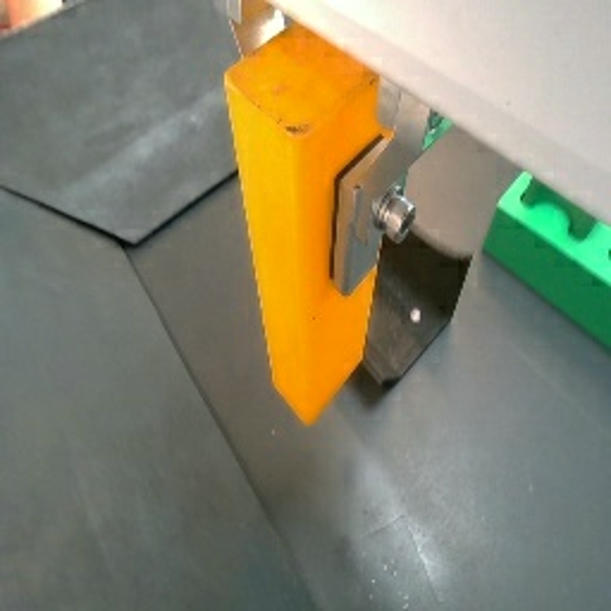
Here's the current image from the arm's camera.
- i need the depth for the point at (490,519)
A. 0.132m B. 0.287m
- B.
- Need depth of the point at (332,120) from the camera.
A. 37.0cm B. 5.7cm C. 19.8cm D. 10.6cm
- D.
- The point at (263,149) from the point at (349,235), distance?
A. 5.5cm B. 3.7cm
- B.
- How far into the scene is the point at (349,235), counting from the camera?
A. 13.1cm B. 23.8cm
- A.
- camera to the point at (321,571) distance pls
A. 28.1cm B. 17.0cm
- A.
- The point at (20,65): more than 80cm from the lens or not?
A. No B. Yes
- A.
